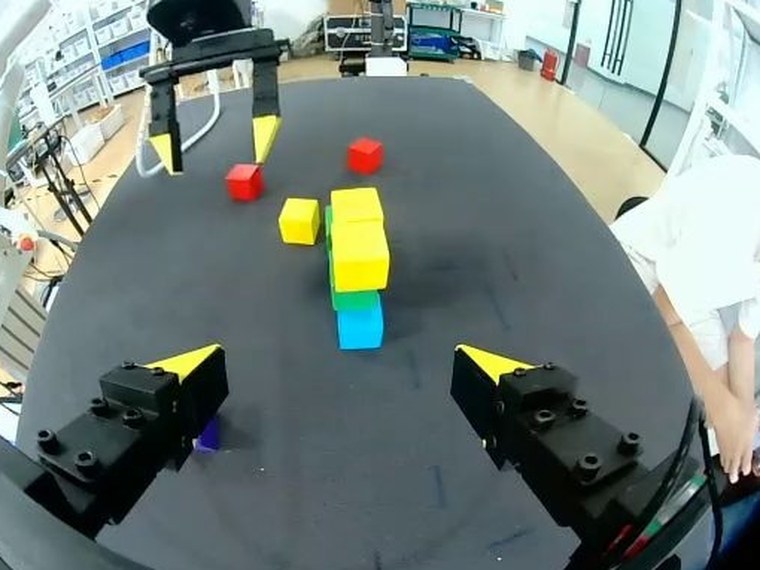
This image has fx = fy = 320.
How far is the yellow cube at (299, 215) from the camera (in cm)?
29.8
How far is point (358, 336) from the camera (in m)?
0.209
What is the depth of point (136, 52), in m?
2.886
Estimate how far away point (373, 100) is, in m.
0.523
